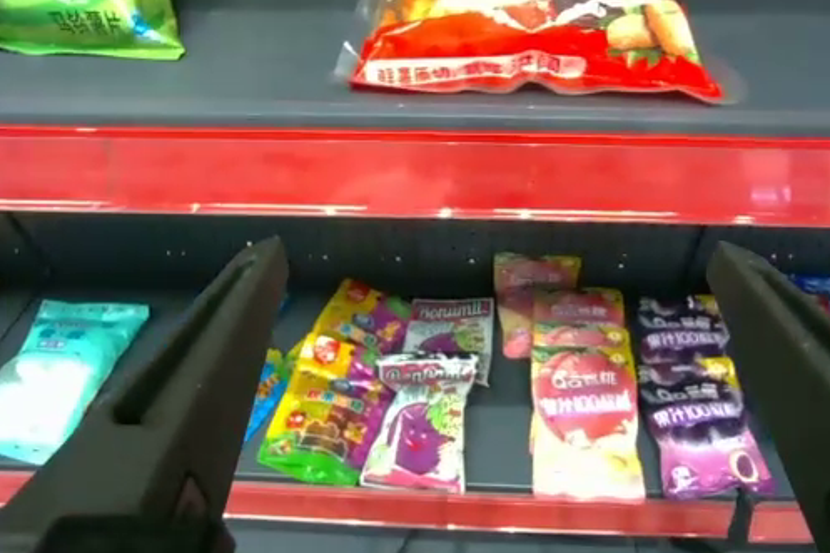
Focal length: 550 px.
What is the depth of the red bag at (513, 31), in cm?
26.2
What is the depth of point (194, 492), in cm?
8.0
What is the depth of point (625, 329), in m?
0.661
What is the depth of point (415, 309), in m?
0.693
